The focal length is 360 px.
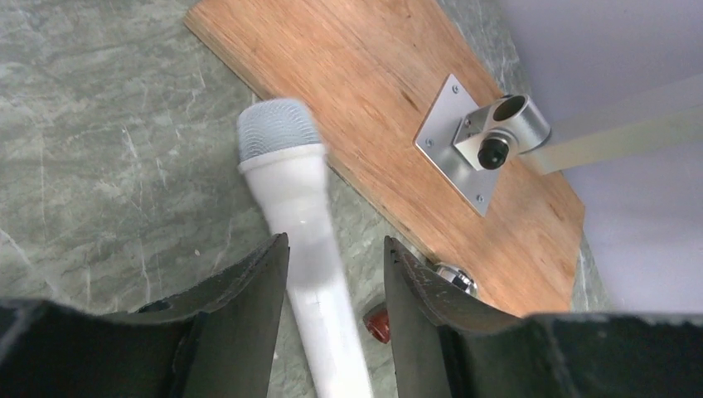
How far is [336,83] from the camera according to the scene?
259 millimetres

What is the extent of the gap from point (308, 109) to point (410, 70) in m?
0.118

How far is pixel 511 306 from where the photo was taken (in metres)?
0.332

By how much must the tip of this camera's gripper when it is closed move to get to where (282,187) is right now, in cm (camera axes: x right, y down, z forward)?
(-3.0, -2.5, 4.0)

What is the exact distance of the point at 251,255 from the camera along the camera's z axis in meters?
0.117

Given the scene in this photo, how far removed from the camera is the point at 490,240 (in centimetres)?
33.1

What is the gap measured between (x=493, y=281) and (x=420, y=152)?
0.136 meters

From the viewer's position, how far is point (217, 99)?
220 millimetres

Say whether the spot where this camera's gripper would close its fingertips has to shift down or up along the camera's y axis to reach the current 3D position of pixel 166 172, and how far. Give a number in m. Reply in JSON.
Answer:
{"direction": "up", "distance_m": 0.033}

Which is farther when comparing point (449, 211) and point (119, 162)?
point (449, 211)

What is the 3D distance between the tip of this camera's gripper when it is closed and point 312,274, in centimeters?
5.0

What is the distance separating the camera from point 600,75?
1.438 ft

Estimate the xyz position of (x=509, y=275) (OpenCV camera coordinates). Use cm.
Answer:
(15.1, 7.1, 33.8)

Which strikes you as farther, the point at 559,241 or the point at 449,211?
the point at 559,241

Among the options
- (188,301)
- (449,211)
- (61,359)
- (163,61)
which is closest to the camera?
(61,359)

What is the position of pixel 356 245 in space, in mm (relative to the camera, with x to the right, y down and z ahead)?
(4, 32, 259)

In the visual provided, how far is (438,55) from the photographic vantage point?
0.338m

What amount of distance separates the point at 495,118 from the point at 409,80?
0.259 ft

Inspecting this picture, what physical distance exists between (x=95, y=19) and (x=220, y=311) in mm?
200

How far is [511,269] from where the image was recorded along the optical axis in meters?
0.343

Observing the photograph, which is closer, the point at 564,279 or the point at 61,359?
the point at 61,359

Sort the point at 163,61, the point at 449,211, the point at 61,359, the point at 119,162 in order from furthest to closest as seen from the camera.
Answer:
1. the point at 449,211
2. the point at 163,61
3. the point at 119,162
4. the point at 61,359

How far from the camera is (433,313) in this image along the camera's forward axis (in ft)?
0.235

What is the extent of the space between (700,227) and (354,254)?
455 mm

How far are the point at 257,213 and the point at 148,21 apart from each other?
0.128 meters

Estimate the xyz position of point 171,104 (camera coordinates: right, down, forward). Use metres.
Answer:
(-0.103, -0.056, 0.204)

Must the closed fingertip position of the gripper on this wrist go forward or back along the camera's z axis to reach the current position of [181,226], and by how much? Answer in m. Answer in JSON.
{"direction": "forward", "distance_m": 0.046}
